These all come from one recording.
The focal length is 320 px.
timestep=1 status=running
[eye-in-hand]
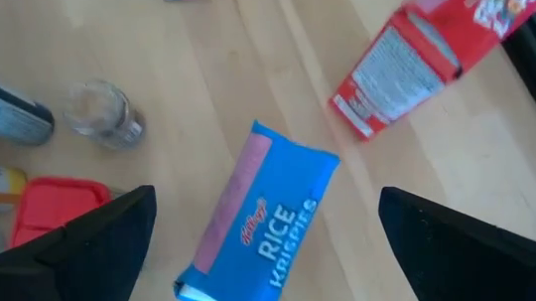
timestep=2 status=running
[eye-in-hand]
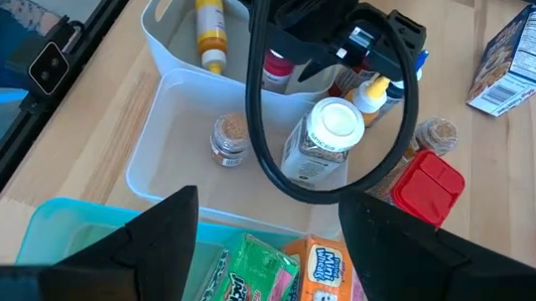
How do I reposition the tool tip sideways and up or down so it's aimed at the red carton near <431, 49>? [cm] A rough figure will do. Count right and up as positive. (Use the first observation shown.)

7, 5

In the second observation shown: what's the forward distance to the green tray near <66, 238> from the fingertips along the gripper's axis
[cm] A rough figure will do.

15

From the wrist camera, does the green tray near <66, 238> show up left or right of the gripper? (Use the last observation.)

left

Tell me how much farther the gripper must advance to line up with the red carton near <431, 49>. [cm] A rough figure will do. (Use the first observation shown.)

5

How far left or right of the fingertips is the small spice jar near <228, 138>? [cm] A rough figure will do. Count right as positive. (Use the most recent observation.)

-2

